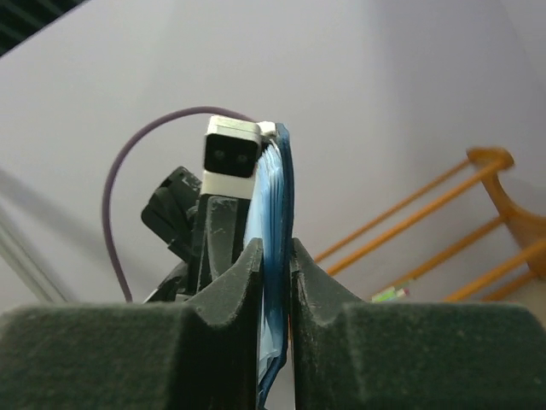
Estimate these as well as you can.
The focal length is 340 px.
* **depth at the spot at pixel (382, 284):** 69.4 centimeters
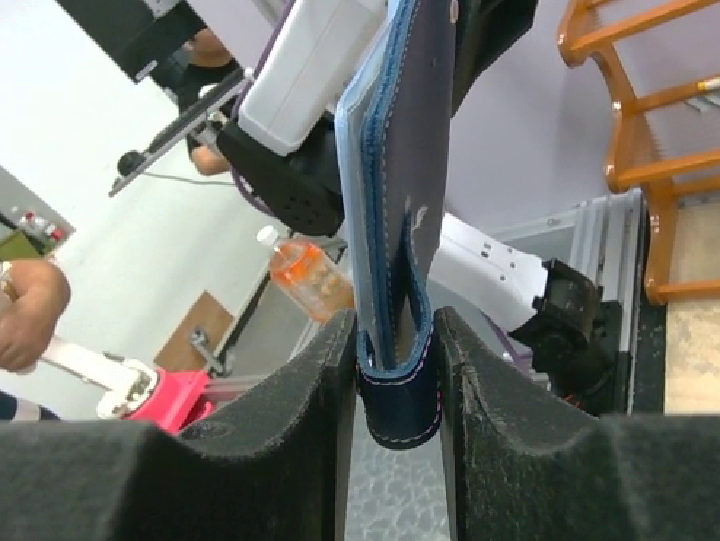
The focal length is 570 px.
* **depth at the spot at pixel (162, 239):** 290.9 centimeters
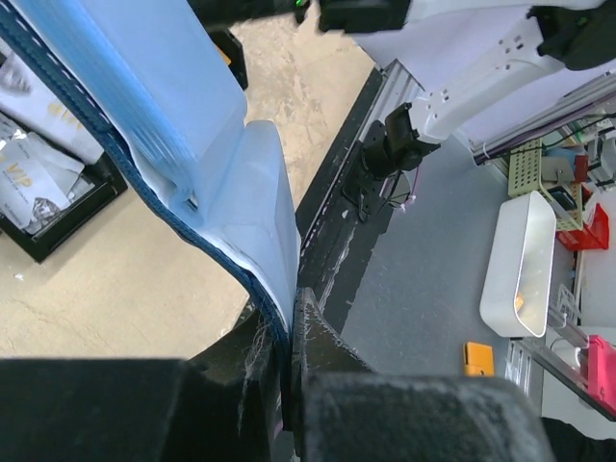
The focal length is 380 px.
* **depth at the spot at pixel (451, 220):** 78.4 centimeters
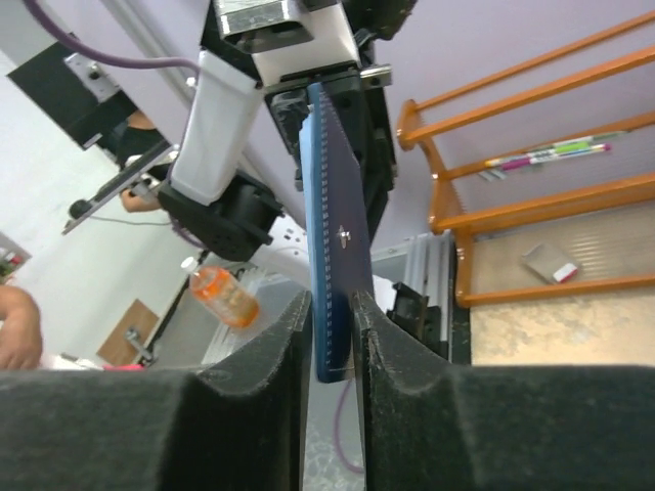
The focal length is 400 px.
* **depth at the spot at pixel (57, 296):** 233.3 centimeters
